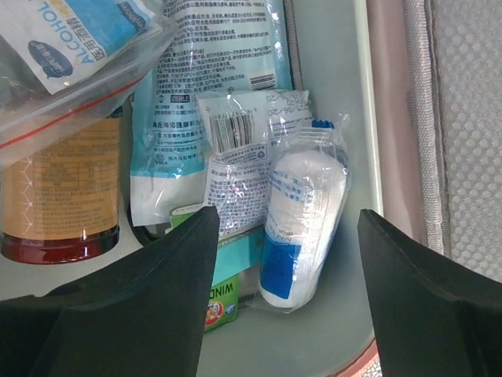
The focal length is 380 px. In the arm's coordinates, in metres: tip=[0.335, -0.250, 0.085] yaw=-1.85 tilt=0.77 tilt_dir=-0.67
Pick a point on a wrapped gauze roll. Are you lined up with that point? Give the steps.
Wrapped gauze roll: pixel (303, 217)
Going straight down, the gripper lands at: (263, 193)
Gap right in the picture ≈ 0.016 m
Gap up in the picture ≈ -0.010 m
Picture right, in the arm's axes = (cos(yaw), sin(yaw)) = (cos(-1.85), sin(-1.85)) = (-0.276, -0.961)
Picture up, in the arm's axes = (-sin(yaw), cos(yaw)) = (0.961, -0.276)
Move = gap right × picture right + gap up × picture up = 0.016 × (-0.276, -0.961) + (-0.010) × (0.961, -0.276) = (-0.014, -0.013) m
Goal = tip + move = (0.335, -0.250) + (-0.014, -0.013) = (0.321, -0.263) m
Length of the move = √((-0.014)² + (-0.013)²) = 0.019 m
Lined up (within 0.02 m)? 0.019 < 0.02, so yes
